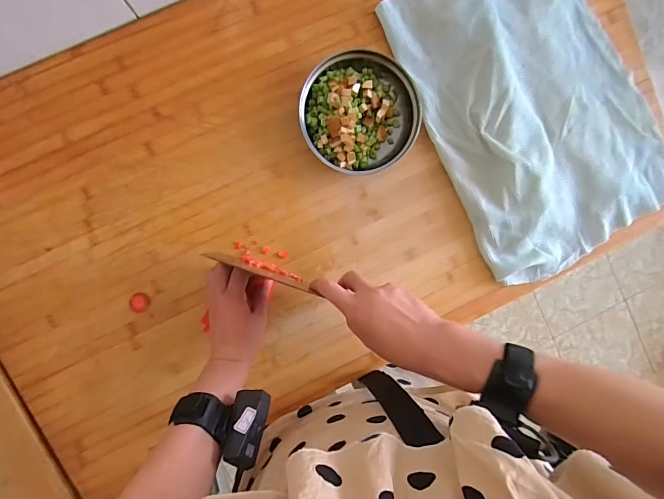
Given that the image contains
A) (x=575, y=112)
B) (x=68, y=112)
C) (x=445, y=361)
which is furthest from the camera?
(x=575, y=112)

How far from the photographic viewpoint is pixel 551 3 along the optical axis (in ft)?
1.743

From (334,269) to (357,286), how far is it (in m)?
0.141

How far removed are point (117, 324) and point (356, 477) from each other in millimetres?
408

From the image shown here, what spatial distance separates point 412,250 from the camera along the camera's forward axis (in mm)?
562

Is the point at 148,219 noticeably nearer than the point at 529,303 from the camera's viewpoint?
Yes

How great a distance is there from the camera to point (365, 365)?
56.3cm

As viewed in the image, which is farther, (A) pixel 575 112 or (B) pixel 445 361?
(A) pixel 575 112

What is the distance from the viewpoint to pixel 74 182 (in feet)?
1.664

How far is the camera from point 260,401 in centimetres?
40.5

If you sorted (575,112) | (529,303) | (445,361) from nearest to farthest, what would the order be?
(445,361) < (575,112) < (529,303)

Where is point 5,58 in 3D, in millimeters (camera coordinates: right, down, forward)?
(-425, -249, 507)

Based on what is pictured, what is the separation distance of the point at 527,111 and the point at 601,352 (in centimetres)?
140.3

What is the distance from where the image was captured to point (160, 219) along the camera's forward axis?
1.717ft

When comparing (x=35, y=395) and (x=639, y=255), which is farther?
(x=639, y=255)

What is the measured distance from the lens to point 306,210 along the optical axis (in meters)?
0.536

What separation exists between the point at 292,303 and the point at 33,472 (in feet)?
1.353

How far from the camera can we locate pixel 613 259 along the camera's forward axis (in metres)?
1.490

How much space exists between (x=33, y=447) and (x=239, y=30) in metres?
0.621

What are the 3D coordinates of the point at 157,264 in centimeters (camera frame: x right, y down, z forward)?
(-23.5, 2.1, 52.5)

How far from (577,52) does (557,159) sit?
0.152 meters

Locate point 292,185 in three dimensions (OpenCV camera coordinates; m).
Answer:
(-0.053, -0.088, 0.529)

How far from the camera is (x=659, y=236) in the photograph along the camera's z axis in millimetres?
1521
